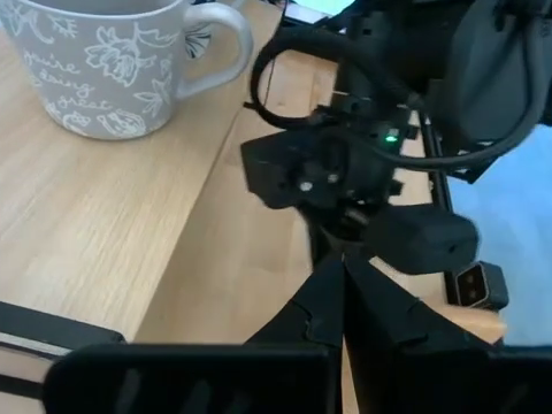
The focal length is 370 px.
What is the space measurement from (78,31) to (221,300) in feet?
0.815

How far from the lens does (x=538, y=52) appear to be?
15.9 cm

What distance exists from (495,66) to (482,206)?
1817 mm

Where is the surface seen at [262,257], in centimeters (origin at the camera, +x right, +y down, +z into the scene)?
(-1.3, 5.3, 39.6)

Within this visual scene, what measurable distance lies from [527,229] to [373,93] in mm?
1878

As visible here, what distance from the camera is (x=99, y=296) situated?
0.637 ft

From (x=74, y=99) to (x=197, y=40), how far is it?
128 mm

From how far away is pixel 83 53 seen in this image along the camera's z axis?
196 mm

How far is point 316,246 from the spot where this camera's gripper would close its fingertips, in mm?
172

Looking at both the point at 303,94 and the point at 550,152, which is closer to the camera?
the point at 303,94

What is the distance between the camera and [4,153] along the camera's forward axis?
0.767ft

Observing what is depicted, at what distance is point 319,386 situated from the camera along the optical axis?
3.5 cm

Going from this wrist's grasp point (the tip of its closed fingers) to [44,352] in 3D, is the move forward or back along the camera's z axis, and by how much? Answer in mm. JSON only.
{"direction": "forward", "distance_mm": 40}

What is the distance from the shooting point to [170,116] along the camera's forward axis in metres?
0.272

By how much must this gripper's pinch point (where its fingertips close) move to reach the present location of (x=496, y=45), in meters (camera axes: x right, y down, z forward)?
(0.079, -0.091, 0.047)

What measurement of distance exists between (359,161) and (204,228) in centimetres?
22.3

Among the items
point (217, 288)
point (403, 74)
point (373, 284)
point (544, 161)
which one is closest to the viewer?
point (373, 284)

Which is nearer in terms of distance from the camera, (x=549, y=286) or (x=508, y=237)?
(x=549, y=286)

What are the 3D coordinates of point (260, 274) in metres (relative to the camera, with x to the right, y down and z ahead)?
(-0.015, 0.069, 0.383)

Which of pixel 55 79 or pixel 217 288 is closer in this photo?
pixel 55 79

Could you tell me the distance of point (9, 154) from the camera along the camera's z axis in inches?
9.21

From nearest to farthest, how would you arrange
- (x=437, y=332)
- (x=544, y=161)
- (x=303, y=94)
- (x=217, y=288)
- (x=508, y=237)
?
(x=437, y=332) → (x=217, y=288) → (x=303, y=94) → (x=508, y=237) → (x=544, y=161)

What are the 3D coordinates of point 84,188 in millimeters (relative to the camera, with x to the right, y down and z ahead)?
(-115, -11, 230)

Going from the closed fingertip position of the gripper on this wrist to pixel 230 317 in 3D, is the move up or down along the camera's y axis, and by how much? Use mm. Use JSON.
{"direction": "down", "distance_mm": 83}

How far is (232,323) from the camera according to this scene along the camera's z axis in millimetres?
347

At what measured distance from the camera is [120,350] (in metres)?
0.036

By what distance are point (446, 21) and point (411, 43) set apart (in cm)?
2.3
